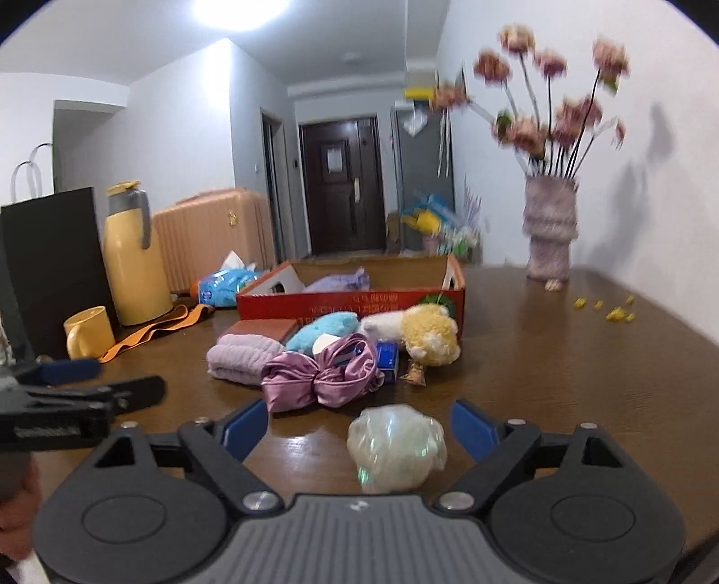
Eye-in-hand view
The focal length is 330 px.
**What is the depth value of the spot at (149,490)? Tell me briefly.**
Somewhere near 2.0 inches.

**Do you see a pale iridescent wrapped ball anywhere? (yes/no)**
yes

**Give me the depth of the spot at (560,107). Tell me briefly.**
Roughly 17.6 inches.

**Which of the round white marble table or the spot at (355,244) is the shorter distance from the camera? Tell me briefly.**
I don't see the round white marble table anywhere in the frame.

